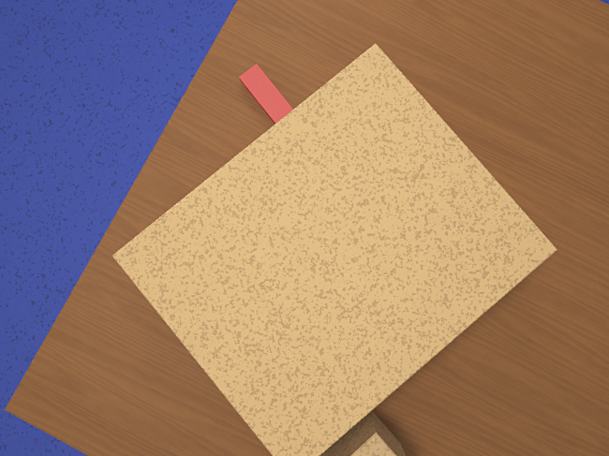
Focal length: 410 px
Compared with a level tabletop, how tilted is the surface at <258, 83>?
Approx. 0 deg
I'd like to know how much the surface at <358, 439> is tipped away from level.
Approx. 90 deg
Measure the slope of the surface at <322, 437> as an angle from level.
Approx. 0 deg
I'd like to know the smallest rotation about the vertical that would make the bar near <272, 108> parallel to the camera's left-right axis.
Approx. 52 deg
